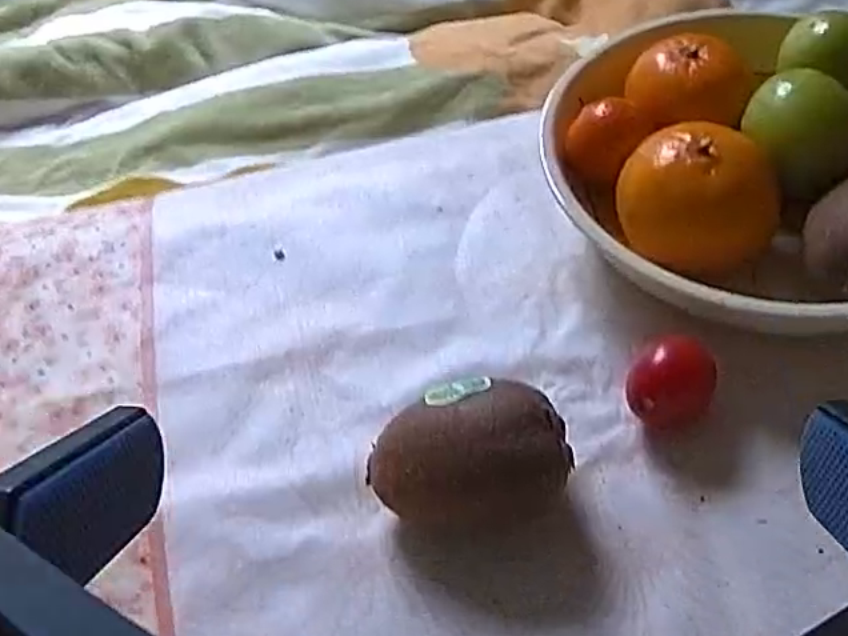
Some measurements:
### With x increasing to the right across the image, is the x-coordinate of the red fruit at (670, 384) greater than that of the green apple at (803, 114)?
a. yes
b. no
b

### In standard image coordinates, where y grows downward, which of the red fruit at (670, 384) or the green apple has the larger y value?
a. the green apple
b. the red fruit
b

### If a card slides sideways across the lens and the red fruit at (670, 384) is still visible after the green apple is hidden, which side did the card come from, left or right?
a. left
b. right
b

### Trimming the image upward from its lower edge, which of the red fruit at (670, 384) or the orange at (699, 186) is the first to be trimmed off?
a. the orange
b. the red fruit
b

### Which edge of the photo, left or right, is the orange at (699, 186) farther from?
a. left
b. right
a

